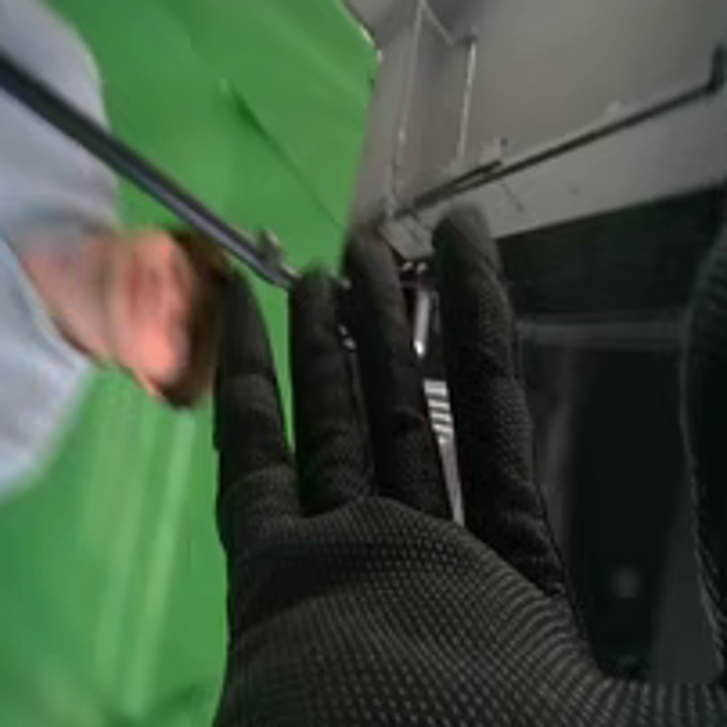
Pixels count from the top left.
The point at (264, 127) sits 4.3 ft from the camera.
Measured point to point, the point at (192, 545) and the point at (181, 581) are 0.2 ft apart.
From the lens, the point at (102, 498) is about 3.7 ft away.
